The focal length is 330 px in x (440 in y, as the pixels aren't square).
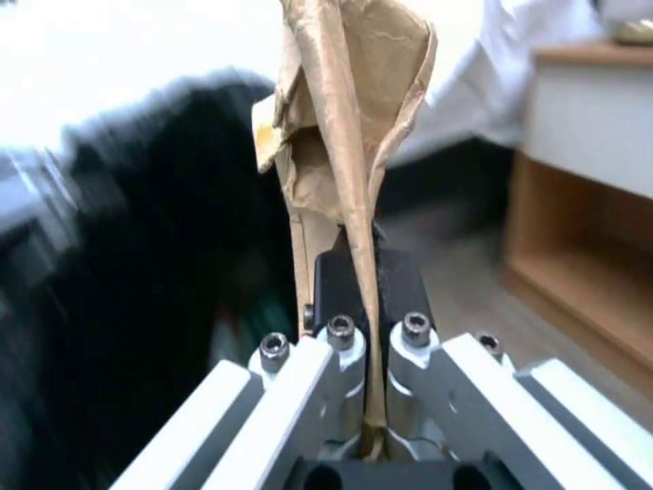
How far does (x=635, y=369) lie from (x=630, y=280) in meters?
0.191

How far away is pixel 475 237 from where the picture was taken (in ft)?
3.453

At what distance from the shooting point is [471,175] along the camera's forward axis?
792mm

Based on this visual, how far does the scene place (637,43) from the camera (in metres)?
0.535

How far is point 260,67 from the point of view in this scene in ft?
1.714

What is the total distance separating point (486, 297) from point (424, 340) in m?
0.842

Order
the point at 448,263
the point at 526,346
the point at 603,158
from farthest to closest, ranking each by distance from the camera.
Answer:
the point at 448,263 > the point at 526,346 > the point at 603,158

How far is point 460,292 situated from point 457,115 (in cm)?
37.0

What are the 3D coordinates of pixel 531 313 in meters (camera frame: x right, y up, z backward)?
(0.484, -0.120, -0.782)

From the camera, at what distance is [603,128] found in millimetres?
566

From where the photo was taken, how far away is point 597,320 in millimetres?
654

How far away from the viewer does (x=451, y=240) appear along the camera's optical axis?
101.1 centimetres

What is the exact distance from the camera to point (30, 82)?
0.419 metres

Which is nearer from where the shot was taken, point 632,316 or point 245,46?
point 245,46

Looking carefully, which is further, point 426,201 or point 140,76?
point 426,201

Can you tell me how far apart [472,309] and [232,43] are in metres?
0.685

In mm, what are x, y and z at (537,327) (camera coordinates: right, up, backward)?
(478, -140, -749)

